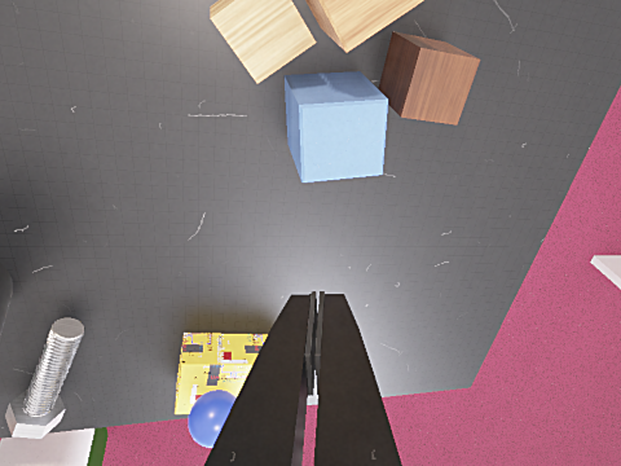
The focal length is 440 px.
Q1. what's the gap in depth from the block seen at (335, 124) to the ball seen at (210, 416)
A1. 9.7 cm

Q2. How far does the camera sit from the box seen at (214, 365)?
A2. 33.3 cm

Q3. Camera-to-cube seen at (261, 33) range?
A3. 21.0 cm

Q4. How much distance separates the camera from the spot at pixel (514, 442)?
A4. 240.7 cm

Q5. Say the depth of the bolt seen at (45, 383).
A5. 32.3 cm

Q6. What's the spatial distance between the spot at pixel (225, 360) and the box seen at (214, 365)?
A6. 0.9 cm

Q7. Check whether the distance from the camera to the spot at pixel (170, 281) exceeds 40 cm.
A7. no

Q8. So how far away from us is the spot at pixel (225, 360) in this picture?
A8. 33.9 cm

